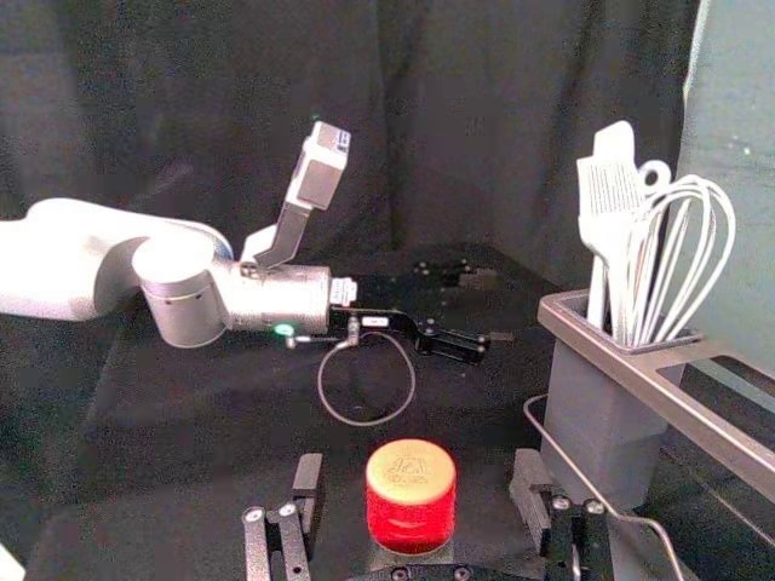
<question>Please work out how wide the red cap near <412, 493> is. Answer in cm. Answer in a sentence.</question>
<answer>From the image, the width of the red cap near <412, 493> is estimated at 2.9 centimeters.</answer>
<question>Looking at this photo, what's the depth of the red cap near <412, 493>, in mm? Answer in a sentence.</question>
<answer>The camera is separated from the red cap near <412, 493> by 144 millimeters.</answer>
